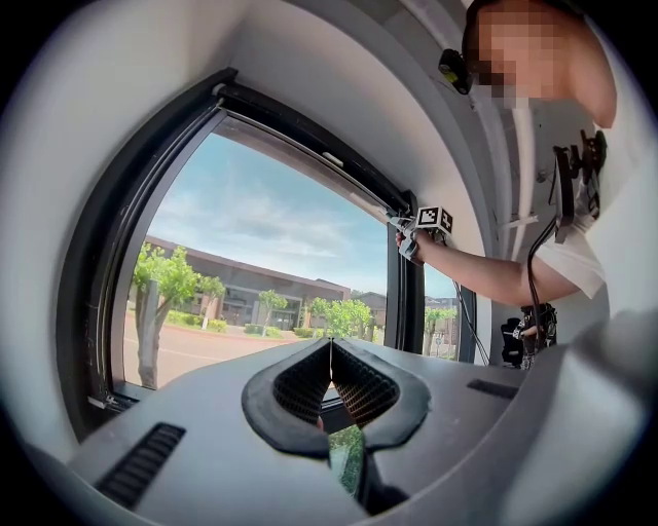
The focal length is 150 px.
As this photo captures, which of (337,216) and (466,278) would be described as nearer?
(466,278)

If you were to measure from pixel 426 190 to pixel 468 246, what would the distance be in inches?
34.00

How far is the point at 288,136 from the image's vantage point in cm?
37.0

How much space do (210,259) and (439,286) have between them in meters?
1.44

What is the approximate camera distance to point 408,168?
0.59 meters

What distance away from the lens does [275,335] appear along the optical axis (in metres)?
0.36

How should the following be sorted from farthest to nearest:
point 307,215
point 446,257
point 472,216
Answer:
point 472,216, point 307,215, point 446,257

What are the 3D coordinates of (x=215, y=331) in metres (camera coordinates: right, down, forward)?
(-0.256, 0.154, 0.284)

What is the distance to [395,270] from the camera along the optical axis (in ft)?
2.04

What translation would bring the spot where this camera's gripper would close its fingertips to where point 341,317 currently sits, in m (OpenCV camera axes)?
(0.029, 0.126, 0.374)

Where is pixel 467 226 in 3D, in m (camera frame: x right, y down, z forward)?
(0.954, -0.252, 0.864)

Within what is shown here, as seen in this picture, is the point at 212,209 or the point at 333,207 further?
the point at 333,207

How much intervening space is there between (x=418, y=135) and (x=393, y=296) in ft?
2.07

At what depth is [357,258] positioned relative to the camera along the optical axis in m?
0.56

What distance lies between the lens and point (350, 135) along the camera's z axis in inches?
19.26

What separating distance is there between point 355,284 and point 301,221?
0.911 feet

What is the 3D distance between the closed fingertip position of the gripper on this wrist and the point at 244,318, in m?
0.31

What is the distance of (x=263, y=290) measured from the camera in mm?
361

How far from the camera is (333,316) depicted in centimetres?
46.6

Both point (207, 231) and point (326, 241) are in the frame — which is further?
point (326, 241)

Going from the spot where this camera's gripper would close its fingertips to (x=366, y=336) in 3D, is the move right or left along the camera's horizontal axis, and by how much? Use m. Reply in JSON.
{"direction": "right", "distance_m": 0.125}

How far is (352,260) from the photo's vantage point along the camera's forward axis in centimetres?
54.8

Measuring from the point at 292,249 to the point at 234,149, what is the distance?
0.35m

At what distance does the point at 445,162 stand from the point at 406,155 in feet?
0.58

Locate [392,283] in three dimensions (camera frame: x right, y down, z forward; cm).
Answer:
(25.7, 8.5, 61.7)

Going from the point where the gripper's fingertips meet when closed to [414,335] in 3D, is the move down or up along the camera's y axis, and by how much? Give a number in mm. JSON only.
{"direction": "down", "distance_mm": 226}

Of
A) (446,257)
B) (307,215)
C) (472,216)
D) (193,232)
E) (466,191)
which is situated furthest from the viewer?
(472,216)
